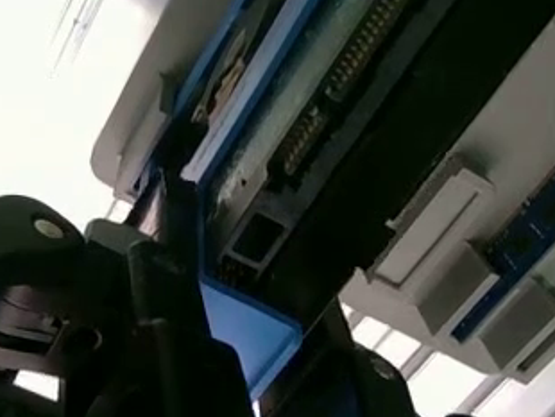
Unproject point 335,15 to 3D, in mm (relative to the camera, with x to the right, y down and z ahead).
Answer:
(9, -33, 128)

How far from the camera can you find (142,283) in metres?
0.104

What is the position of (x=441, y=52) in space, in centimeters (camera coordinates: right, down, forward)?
(2.3, -2.2, 10.9)

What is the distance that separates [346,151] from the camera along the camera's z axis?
4.54 inches

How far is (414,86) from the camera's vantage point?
0.110 metres

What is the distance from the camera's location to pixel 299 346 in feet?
0.446

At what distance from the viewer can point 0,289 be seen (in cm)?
9.2

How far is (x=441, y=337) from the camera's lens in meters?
0.290

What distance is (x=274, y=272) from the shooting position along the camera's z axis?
122mm

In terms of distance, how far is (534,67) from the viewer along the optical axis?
271 mm

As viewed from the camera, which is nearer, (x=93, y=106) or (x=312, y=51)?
(x=312, y=51)

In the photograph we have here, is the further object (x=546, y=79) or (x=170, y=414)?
(x=546, y=79)

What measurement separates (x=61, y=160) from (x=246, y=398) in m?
0.206

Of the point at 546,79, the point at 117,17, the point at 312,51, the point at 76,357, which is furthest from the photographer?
the point at 546,79

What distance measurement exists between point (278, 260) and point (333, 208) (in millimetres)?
13

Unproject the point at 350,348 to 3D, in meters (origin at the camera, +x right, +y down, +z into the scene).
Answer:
(0.013, 0.025, 0.129)

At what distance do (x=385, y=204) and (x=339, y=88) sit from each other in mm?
20

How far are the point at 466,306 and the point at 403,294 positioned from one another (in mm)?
25

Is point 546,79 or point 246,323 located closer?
point 246,323

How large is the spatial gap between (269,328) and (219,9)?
0.522 ft

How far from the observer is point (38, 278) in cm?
9.8

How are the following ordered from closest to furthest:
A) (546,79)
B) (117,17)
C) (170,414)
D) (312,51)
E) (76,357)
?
1. (170,414)
2. (76,357)
3. (312,51)
4. (117,17)
5. (546,79)
